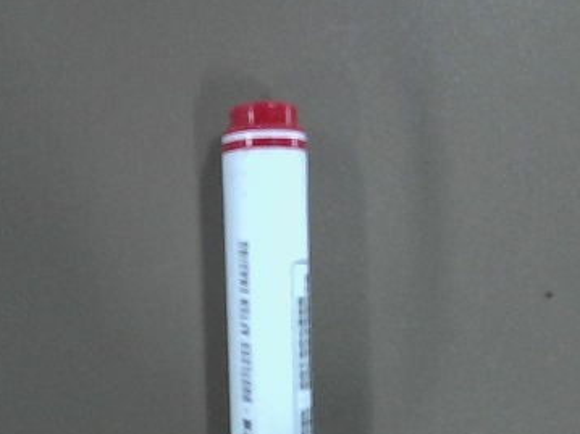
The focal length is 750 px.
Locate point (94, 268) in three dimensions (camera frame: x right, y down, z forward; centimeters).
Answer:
(-4.0, 1.0, 14.9)

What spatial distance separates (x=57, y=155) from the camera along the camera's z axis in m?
0.15

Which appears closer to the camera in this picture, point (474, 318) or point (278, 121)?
point (278, 121)

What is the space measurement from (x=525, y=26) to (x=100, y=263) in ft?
0.33

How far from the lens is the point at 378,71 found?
0.517 ft

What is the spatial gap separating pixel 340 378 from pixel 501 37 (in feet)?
0.25

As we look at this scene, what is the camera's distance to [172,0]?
0.15 metres

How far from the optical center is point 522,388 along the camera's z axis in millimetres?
158

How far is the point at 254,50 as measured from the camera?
0.15 m

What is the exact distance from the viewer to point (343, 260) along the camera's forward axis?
155mm

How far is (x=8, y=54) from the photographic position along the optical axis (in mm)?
149

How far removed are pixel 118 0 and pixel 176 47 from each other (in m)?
0.01

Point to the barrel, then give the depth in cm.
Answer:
(268, 376), 13.2 cm

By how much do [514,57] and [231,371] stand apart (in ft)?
0.28

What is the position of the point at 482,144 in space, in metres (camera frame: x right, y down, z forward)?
(0.039, -0.015, 0.159)

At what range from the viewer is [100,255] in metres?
0.15

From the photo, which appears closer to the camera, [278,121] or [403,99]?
[278,121]
